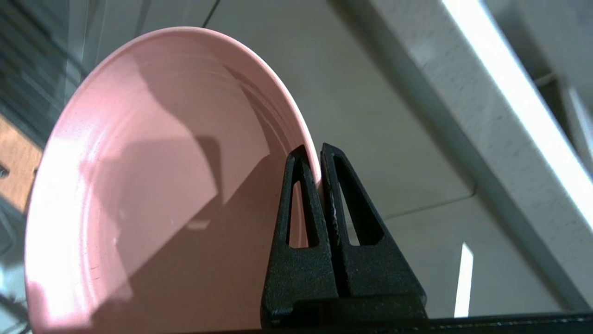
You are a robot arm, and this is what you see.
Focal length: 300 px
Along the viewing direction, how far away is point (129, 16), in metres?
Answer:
0.359m.
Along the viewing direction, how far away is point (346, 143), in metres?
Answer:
0.364m.
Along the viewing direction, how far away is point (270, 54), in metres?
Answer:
0.332m.
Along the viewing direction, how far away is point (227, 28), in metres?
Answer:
0.332m.
